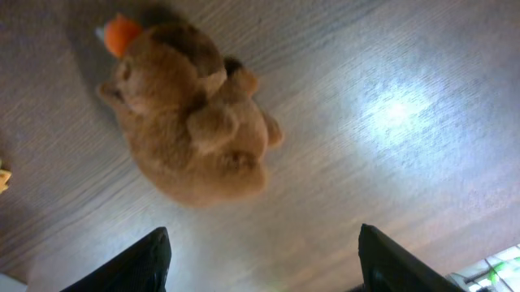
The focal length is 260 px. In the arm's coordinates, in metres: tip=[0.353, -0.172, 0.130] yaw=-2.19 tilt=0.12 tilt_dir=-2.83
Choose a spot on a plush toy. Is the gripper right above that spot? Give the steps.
Plush toy: at (203, 86)
Where the gripper would land: (247, 146)
Gap right in the image ≈ -0.023 m
Gap up in the image ≈ 0.035 m
Image right, in the arm's axes = (cos(yaw), sin(yaw)) = (cos(-2.19), sin(-2.19)) = (-0.580, -0.814)
Image up, in the arm's axes = (-sin(yaw), cos(yaw)) = (0.814, -0.580)
Move = gap right × image right + gap up × image up = -0.023 × (-0.580, -0.814) + 0.035 × (0.814, -0.580) = (0.042, -0.002) m
New position = tip + move = (0.353, -0.172) + (0.042, -0.002) = (0.395, -0.174) m
Length of the move = √(0.042² + (-0.002)²) = 0.042 m
Lined up (within 0.02 m)? 0.042 ≥ 0.02, so no
